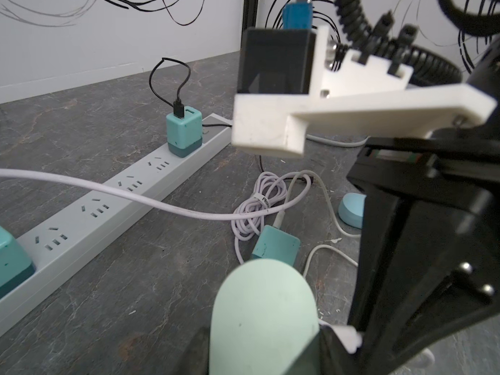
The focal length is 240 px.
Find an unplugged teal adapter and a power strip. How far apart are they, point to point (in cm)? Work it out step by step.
Unplugged teal adapter: at (277, 246), depth: about 24.0 cm
Power strip: at (61, 244), depth: about 21.1 cm
Gap in the image plane: about 18.9 cm
Depth gap = 24.0 - 21.1 = 2.9 cm
Distance = sqrt(gap in the image plane^2 + depth gap^2) = sqrt(18.9^2 + 2.9^2) = 19.1 cm
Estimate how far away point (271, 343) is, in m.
0.081
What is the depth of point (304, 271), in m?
0.263
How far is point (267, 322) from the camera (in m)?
0.083
